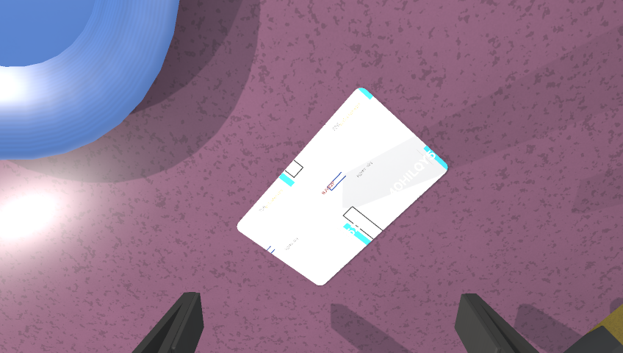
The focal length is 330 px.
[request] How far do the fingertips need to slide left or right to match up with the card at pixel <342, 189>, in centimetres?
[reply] Right 0.8 centimeters
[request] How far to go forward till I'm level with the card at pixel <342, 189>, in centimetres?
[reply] About 4.2 centimeters
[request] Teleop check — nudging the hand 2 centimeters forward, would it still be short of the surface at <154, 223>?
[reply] Yep
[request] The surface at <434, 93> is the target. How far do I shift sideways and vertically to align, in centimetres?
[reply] Right 4.3 centimeters, up 7.1 centimeters
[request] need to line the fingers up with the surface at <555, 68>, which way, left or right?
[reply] Right
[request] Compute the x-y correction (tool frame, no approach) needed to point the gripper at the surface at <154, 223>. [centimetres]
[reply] Left 8.0 centimeters, up 1.1 centimeters
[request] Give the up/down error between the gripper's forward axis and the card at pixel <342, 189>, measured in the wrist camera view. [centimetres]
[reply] Up 2.9 centimeters
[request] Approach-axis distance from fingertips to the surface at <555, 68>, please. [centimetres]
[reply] About 3.9 centimeters
